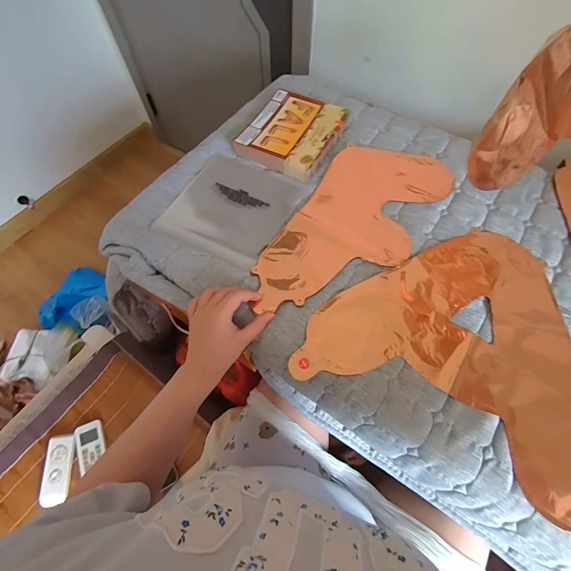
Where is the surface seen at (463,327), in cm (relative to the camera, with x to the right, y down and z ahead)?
(25.8, 6.1, 43.3)

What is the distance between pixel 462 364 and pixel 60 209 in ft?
5.576

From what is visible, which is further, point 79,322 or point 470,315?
point 79,322

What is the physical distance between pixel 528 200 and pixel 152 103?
1.651 metres

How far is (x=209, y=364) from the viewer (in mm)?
408

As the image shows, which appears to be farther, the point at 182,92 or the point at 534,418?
the point at 182,92

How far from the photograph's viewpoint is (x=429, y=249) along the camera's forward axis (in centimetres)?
50.0

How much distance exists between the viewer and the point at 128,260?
0.497 m

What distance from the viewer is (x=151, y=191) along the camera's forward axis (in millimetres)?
555

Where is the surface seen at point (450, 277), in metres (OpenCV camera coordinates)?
(0.262, -0.013, 0.471)

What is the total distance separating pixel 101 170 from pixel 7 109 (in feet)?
1.190

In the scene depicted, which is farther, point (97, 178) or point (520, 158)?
point (97, 178)

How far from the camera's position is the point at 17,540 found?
0.671ft

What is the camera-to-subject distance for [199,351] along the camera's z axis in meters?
0.409

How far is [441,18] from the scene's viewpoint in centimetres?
66.3

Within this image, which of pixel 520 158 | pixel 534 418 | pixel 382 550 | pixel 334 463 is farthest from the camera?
pixel 334 463

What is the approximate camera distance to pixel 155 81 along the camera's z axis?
1.433 metres

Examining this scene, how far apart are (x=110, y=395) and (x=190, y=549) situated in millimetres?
581

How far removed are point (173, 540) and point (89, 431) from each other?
1.878 ft

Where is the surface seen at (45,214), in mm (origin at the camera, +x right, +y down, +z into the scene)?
(-1092, -325, 1370)

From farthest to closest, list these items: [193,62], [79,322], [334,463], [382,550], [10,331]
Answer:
[193,62]
[10,331]
[79,322]
[334,463]
[382,550]

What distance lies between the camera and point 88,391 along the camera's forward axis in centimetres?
70.6

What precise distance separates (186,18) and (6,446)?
1654mm
